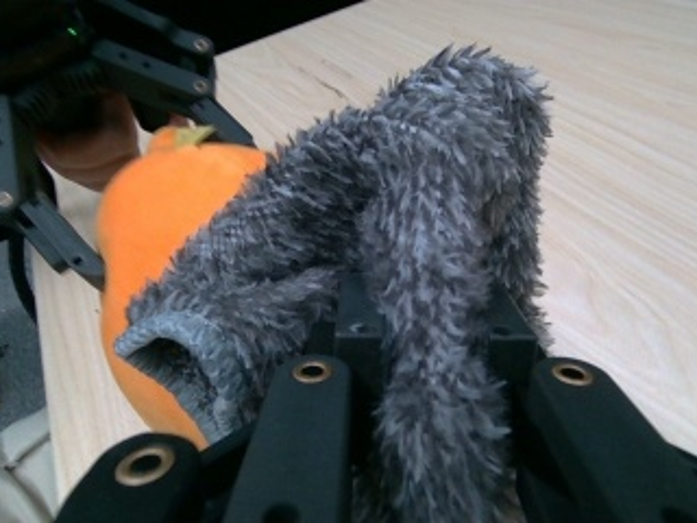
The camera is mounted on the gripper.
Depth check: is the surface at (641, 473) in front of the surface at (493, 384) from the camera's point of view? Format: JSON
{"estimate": true}
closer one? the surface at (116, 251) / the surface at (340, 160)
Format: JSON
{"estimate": "surface at (340, 160)"}
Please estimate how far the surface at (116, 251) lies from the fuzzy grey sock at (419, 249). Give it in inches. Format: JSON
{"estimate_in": 3.7}
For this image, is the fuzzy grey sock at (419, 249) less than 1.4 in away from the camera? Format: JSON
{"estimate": false}
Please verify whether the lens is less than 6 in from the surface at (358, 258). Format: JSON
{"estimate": true}
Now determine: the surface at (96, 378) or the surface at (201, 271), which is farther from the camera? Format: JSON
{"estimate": "surface at (96, 378)"}
